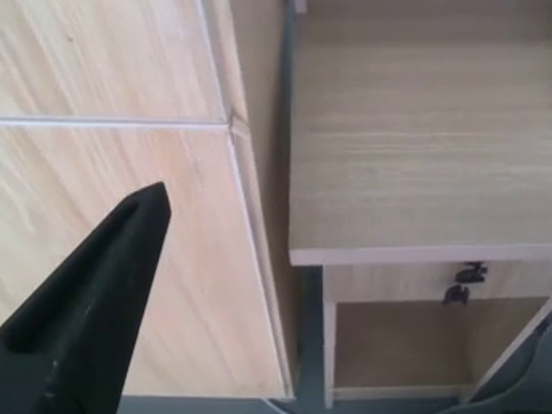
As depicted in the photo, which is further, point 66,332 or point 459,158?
point 459,158

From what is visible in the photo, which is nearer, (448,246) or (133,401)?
(448,246)

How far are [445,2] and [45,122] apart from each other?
0.490 metres

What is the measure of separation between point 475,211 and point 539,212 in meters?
0.059

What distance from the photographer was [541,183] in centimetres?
48.8

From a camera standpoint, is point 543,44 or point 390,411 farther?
point 390,411

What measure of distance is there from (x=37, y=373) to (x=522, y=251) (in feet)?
1.490

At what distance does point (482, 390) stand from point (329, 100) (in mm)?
790

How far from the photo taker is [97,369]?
0.093 meters

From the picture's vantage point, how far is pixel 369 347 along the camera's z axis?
101.4cm

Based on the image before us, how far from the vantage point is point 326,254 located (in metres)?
0.466

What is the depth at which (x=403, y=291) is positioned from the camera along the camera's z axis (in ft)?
1.811

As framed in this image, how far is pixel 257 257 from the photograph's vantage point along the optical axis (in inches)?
22.08

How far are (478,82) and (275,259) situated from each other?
0.974 feet

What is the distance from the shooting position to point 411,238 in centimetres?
46.2

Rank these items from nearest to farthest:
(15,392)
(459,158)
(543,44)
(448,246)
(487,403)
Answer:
(15,392) → (448,246) → (459,158) → (543,44) → (487,403)

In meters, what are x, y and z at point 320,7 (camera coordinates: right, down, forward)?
(0.055, -0.243, 0.658)

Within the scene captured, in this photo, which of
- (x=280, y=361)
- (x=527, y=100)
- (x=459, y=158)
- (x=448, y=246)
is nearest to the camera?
(x=448, y=246)

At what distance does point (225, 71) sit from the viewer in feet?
1.236

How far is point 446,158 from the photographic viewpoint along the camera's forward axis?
0.512 meters

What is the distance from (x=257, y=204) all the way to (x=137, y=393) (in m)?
0.683

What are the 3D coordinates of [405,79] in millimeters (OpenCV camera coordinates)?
(142, -138, 579)

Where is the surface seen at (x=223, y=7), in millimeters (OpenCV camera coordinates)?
(-32, -124, 340)
